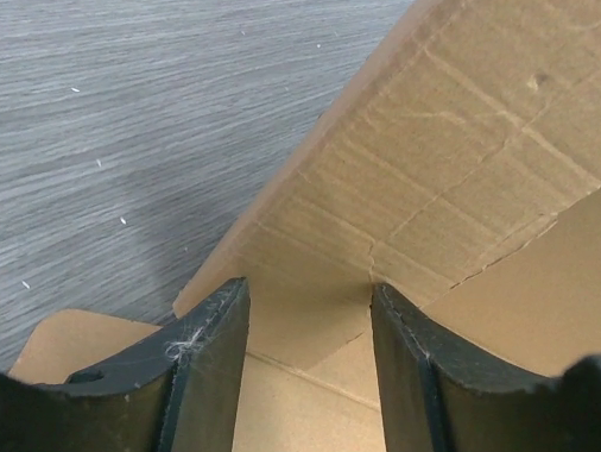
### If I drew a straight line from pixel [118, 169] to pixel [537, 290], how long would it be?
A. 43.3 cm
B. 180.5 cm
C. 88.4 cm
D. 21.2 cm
D

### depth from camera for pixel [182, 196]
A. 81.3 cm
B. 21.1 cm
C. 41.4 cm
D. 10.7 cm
B

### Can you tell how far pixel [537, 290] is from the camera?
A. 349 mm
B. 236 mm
B

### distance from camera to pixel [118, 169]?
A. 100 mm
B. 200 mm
B

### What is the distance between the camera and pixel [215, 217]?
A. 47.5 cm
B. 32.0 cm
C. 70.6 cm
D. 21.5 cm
D

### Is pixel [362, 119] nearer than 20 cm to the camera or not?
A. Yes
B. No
A

